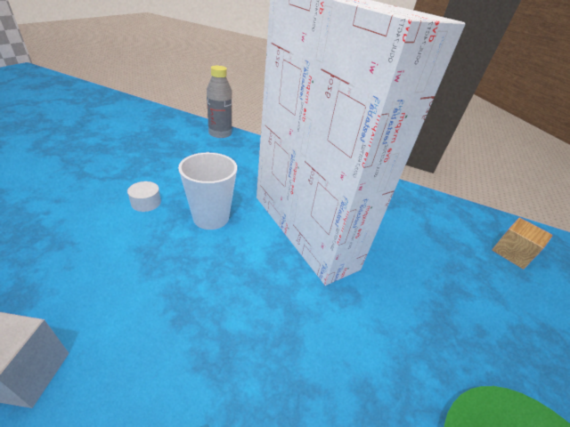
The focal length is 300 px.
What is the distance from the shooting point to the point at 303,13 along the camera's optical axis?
289 millimetres

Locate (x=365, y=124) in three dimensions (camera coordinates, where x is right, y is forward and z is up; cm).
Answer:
(6.8, 25.6, 7.5)

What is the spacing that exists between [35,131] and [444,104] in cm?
190.8

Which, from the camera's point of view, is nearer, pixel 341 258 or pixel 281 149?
pixel 341 258

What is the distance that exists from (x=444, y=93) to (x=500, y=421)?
1853 millimetres

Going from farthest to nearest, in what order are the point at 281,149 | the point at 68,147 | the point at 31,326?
the point at 68,147 → the point at 281,149 → the point at 31,326

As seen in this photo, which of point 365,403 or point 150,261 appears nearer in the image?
point 365,403

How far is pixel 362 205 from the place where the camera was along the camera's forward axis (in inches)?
12.18

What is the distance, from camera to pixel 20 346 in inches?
9.07

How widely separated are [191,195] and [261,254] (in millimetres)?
120

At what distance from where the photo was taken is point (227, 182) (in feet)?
1.27

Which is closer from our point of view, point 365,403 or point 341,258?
point 365,403

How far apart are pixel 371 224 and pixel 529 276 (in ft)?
0.92

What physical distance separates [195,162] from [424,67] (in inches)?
11.82

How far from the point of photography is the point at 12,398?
241 millimetres

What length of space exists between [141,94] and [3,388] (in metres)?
2.69

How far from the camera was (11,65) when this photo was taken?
83.1 cm

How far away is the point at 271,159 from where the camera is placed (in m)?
0.42

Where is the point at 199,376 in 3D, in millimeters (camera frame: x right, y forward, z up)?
(-81, 285, -153)

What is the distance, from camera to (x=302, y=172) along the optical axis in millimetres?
361

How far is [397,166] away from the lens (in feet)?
0.98

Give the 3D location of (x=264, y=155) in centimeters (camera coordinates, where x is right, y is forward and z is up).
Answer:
(-3.0, 43.9, 8.4)

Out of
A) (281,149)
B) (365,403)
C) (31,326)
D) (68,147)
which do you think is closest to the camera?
(31,326)
